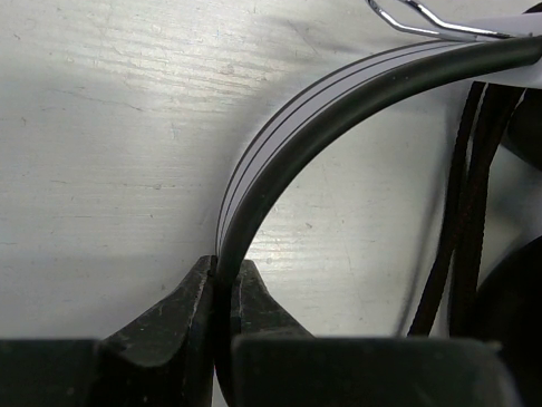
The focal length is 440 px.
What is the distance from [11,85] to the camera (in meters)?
0.119

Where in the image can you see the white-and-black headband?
(341, 94)

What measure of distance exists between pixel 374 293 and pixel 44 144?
135mm

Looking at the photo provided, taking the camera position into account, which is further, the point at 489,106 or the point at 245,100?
the point at 489,106

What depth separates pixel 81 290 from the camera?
0.451 ft

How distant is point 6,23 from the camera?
0.116m

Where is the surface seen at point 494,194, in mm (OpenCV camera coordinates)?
(97, -4, 196)

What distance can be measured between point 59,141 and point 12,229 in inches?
1.19

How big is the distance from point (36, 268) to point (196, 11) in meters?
0.094

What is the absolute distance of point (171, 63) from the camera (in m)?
0.135

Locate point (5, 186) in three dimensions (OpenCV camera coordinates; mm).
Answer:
(-78, -5, 123)

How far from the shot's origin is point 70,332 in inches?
5.46

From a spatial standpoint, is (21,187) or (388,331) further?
(388,331)

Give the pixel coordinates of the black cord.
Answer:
(463, 204)

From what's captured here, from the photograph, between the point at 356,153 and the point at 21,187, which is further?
the point at 356,153

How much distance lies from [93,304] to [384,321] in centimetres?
11.8

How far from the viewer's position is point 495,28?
13.0cm

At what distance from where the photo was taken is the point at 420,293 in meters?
0.193

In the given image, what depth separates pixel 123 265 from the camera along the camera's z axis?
141mm
